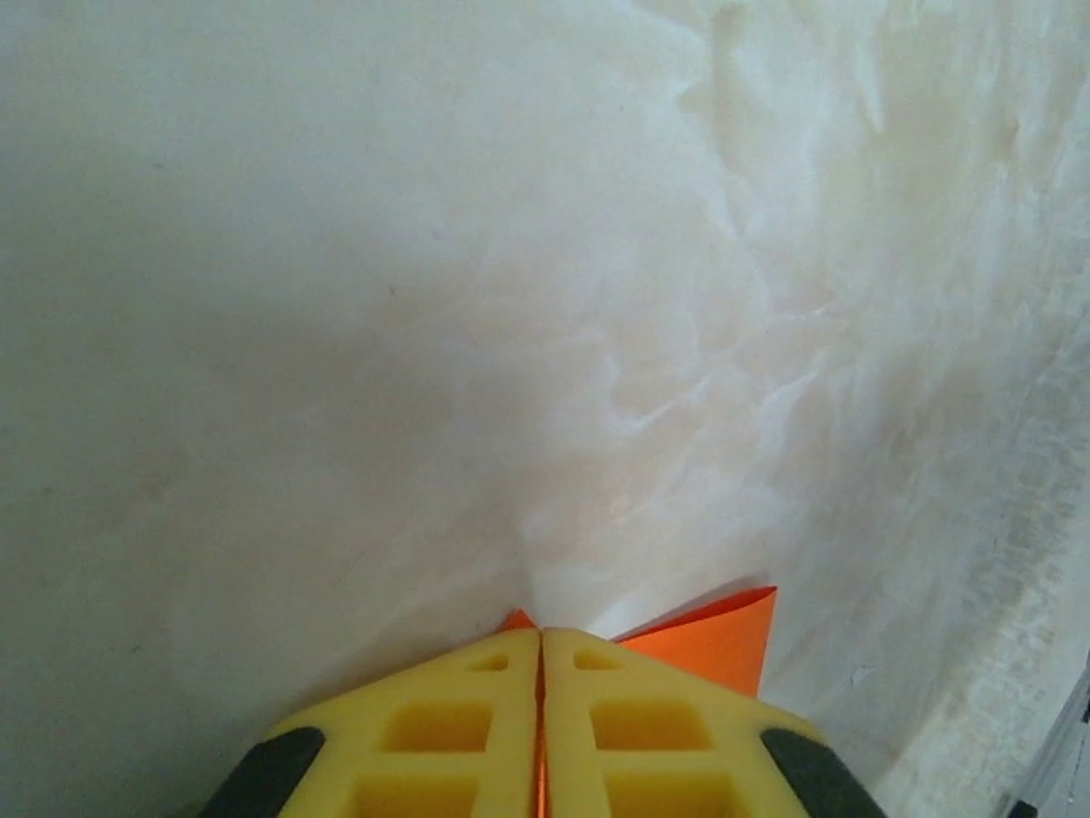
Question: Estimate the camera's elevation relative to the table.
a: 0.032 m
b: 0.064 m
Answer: b: 0.064 m

